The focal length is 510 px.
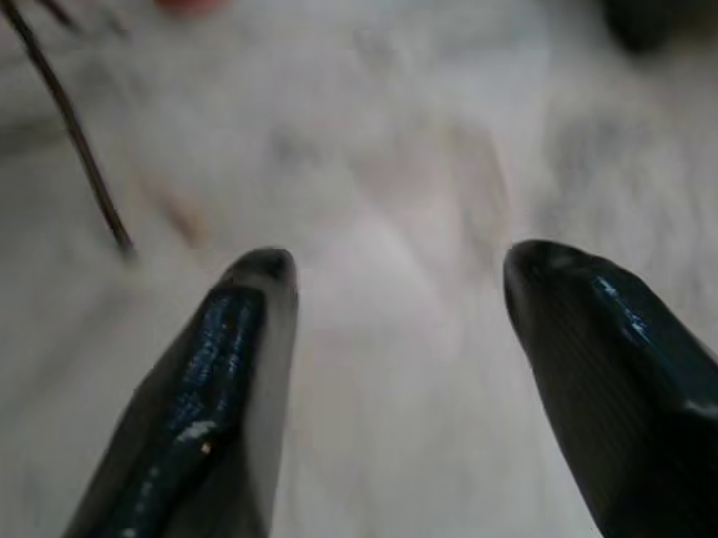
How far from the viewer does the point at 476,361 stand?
2.585 ft

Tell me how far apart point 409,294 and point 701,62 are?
729 millimetres

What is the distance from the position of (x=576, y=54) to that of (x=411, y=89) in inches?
13.13

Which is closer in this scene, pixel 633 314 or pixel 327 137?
pixel 633 314

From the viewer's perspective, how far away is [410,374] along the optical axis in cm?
79.2

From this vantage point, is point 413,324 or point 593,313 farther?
point 413,324

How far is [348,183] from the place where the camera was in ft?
3.006

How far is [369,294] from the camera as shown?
840mm

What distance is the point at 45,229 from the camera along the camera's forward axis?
91.9 centimetres

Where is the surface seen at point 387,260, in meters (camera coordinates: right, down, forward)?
(0.046, -0.014, 0.860)

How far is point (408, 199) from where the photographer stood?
899 mm

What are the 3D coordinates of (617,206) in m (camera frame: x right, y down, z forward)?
(0.442, -0.108, 0.873)

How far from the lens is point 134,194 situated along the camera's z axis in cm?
93.3

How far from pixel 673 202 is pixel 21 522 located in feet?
3.896

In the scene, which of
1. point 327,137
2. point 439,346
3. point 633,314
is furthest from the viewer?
point 327,137

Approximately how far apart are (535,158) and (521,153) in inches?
1.01

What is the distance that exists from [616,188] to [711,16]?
0.343 m

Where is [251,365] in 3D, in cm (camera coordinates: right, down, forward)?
(-1.3, 1.2, 6.3)

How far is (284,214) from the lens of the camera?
89.8 centimetres

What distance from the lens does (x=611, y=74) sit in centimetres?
97.7

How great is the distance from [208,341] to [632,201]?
3.137ft

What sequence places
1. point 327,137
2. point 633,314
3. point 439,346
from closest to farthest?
point 633,314
point 439,346
point 327,137

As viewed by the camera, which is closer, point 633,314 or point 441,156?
point 633,314
